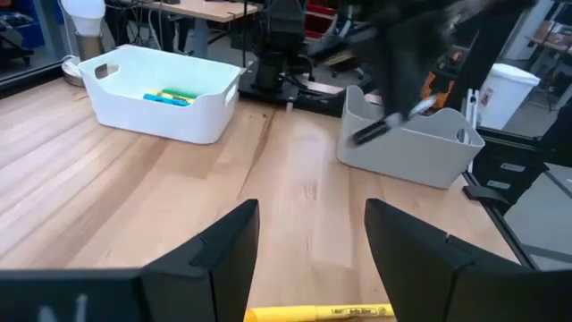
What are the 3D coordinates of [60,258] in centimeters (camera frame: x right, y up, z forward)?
(-19.4, -8.0, 24.4)

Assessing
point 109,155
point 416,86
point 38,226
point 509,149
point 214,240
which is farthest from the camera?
point 509,149

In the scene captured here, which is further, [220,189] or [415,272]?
[220,189]

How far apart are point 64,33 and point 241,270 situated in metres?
3.052

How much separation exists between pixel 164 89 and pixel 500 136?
26.38 inches

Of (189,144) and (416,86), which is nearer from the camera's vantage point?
(416,86)

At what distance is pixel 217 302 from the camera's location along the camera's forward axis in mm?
63

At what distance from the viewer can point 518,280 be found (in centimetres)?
4.4

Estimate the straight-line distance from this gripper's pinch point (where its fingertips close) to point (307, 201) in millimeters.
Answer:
251

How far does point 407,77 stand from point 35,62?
10.736 ft

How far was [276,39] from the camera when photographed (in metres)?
0.504

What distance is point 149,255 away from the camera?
261 mm

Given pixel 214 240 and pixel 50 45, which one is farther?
pixel 50 45

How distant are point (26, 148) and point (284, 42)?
402mm

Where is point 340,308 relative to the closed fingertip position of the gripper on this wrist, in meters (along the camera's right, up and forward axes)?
(0.033, -0.102, 0.133)

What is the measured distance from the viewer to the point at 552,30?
145.67 inches

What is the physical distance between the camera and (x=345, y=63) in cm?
27.3

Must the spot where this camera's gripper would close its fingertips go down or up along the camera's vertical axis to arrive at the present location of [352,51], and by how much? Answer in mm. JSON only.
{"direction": "up", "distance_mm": 118}

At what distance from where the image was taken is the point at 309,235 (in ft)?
1.031

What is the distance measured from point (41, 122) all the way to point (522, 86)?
11.025 feet

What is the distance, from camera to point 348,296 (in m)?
0.261

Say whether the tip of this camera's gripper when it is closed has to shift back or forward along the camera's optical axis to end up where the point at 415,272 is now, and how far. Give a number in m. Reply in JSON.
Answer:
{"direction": "back", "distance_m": 0.037}

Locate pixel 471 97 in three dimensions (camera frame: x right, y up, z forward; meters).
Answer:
(0.329, 0.120, 0.516)

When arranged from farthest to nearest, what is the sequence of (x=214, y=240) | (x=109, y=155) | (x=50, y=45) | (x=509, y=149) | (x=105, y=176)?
(x=50, y=45)
(x=509, y=149)
(x=109, y=155)
(x=105, y=176)
(x=214, y=240)

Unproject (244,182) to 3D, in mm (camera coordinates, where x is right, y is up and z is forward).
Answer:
(-56, -23, 369)

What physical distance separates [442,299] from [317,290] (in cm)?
21.7

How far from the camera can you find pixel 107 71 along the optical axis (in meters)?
0.437
